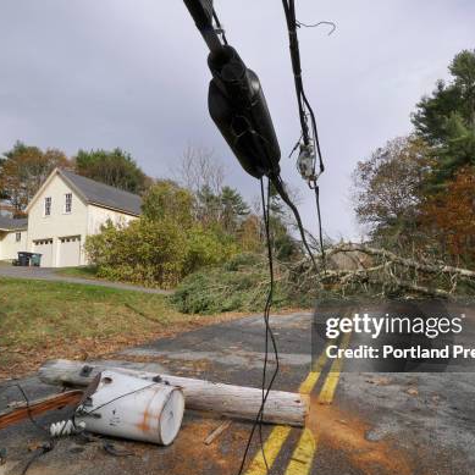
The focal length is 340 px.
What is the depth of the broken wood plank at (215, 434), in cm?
275.3
